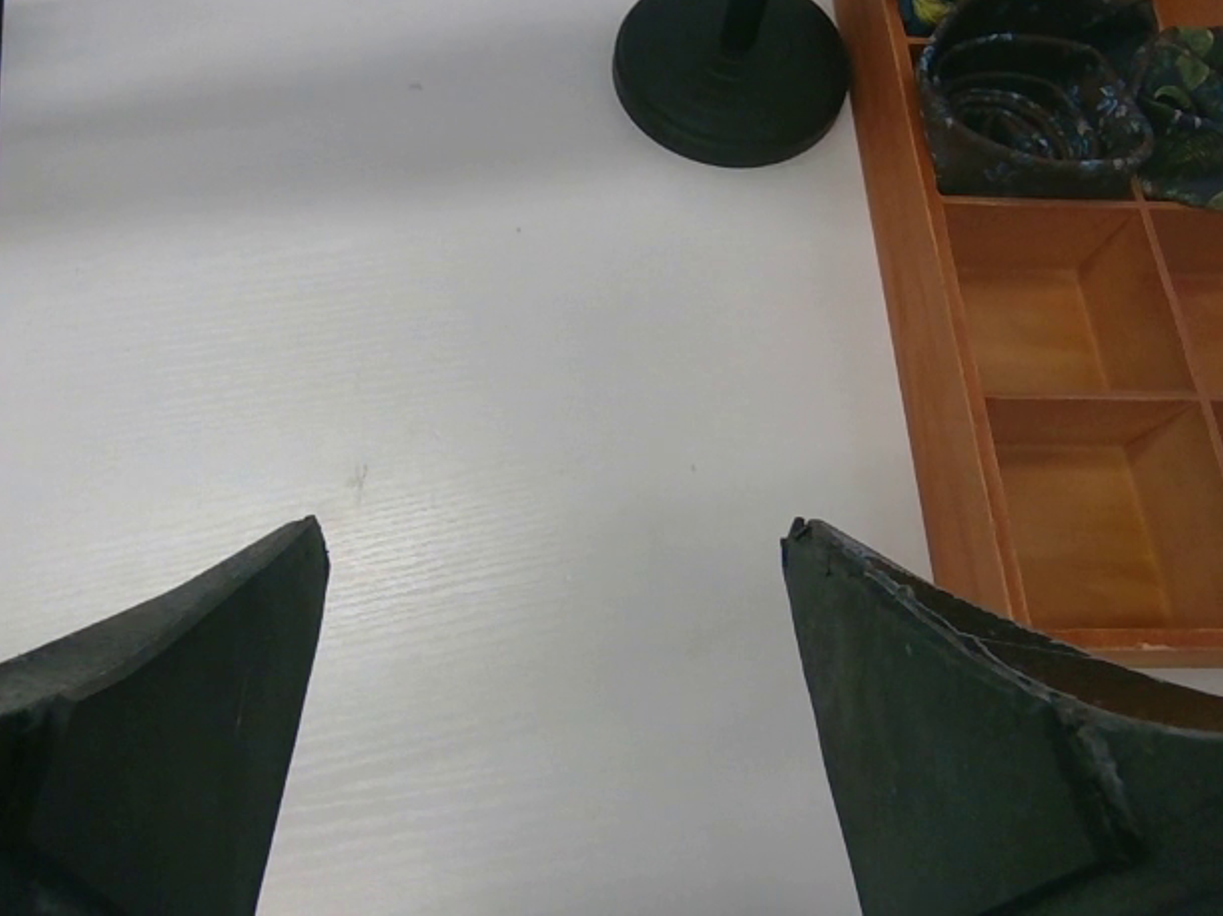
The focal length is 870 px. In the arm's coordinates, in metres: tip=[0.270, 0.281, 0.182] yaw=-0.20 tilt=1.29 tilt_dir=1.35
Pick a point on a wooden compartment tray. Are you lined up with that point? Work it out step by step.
Wooden compartment tray: at (1158, 348)
Where the gripper would land if lowered vertically: (528, 677)
Offset right in the image ≈ 0.240 m
Offset up in the image ≈ 0.117 m
Image right, in the arm's axes = (cos(yaw), sin(yaw)) = (cos(-0.20), sin(-0.20)) = (0.980, -0.199)
Image up, in the arm's axes = (-sin(yaw), cos(yaw)) = (0.199, 0.980)
Move = offset right * image right + offset up * image up = 0.240 * (0.980, -0.199) + 0.117 * (0.199, 0.980) = (0.258, 0.067) m
New position = tip + move = (0.270, 0.281) + (0.258, 0.067) = (0.528, 0.348) m
Distance to move = sqrt(0.258^2 + 0.067^2) = 0.267 m
Lined up (within 0.02 m)? 0.267 >= 0.02, so no
